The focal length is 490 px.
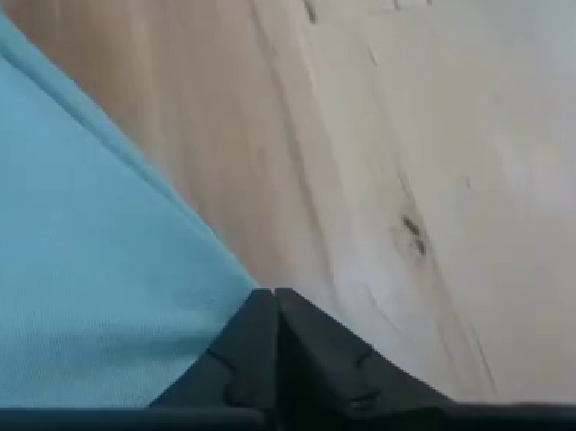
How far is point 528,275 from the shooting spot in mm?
131

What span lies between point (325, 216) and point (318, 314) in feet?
0.140

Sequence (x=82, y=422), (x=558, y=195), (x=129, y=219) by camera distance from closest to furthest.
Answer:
(x=82, y=422)
(x=129, y=219)
(x=558, y=195)

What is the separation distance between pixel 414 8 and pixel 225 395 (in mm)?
137

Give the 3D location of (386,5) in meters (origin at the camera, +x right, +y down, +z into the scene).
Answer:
(0.029, -0.064, 0.157)

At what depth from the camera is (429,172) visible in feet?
0.453

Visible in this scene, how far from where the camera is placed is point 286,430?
90 millimetres

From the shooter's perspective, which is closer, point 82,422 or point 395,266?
point 82,422

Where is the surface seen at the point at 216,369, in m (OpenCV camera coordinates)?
(-0.010, 0.021, 0.067)

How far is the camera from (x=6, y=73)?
127mm

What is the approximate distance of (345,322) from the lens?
0.399 feet

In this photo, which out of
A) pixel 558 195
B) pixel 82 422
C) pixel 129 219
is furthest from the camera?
pixel 558 195

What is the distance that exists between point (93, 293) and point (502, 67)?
130mm

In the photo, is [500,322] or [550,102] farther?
[550,102]

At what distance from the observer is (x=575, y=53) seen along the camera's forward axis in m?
0.157

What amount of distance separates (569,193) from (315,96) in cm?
7.2

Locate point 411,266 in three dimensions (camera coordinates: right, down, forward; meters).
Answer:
(0.030, 0.013, 0.128)

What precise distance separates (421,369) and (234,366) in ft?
0.215

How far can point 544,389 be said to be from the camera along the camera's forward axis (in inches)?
4.79

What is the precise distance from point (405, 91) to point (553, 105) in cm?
4.2

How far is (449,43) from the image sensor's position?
0.505 ft

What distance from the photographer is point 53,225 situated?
0.116 metres
